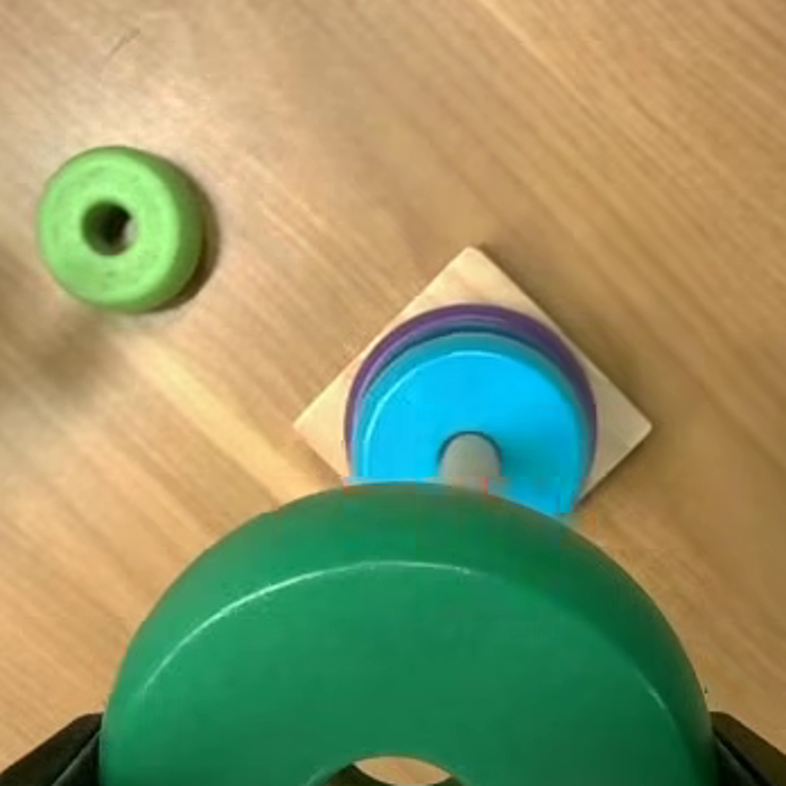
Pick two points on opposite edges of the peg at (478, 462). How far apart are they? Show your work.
Physical size ≈ 1.5 cm
Endpoints: (440, 454), (500, 467)
Apparent size = √((500 − 440)² + (467 − 454)²) = 61 px
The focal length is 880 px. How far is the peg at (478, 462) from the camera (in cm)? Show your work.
Depth = focal length × physical size / apparent size = 880 × 1.5 / 61 = 21.6 cm
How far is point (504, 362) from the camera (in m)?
0.22
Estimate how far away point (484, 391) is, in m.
0.22
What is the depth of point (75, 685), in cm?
33.3
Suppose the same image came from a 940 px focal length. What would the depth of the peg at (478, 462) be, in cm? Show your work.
Depth = focal length × physical size / apparent size = 940 × 1.5 / 61 = 23.1 cm
